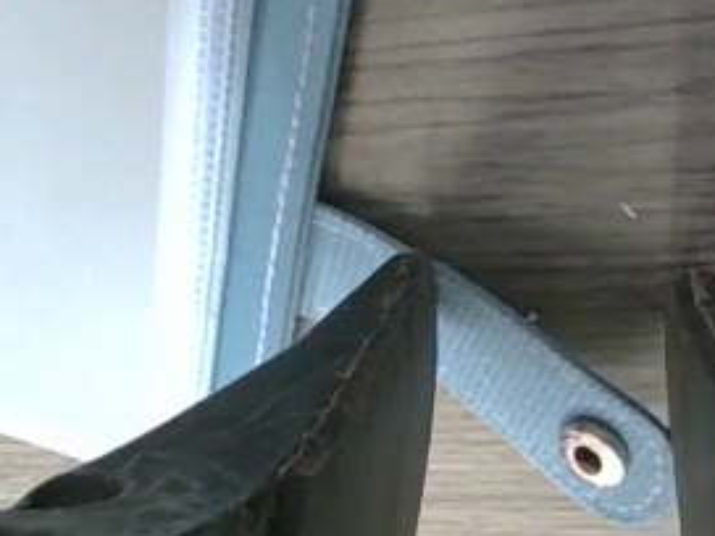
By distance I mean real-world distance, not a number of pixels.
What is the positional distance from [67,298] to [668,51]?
3.51 inches

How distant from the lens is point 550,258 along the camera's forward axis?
0.493 feet

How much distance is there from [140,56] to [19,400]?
0.064 m

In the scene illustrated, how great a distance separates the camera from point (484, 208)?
0.148 m

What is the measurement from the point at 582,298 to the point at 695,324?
0.122 ft

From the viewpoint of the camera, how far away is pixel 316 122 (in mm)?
143

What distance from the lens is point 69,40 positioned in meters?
0.142

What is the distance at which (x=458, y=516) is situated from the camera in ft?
0.620

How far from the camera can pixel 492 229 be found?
0.493 feet

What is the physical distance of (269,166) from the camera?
0.482ft

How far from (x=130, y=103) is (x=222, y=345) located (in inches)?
1.49

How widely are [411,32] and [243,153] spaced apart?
2.7 centimetres

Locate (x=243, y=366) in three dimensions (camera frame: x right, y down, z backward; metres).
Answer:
(-0.015, 0.013, -0.166)

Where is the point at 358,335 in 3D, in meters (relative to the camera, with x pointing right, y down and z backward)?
(0.001, 0.007, -0.116)

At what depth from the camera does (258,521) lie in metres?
0.072

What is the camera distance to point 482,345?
16.0 centimetres

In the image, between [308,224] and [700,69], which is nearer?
[700,69]

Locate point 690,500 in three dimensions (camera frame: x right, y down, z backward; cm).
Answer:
(3.4, 2.4, -11.4)
